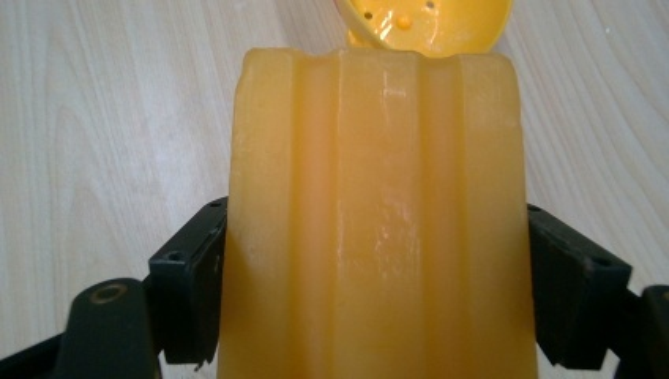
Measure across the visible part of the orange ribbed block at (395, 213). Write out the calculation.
Real size ~ 6.5 cm
Endpoints: (229, 213), (524, 213)
Apparent size = 524 - 229 = 295 px
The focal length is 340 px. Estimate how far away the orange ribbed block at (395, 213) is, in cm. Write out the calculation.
Distance from the camera = focal length * real size / apparent size = 340 * 6.5 / 295 = 7.5 cm
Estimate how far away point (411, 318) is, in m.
0.07
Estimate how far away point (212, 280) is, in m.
0.07
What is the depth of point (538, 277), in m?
0.07
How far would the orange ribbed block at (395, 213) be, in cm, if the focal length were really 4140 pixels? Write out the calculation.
Distance from the camera = focal length * real size / apparent size = 4140 * 6.5 / 295 = 91.2 cm
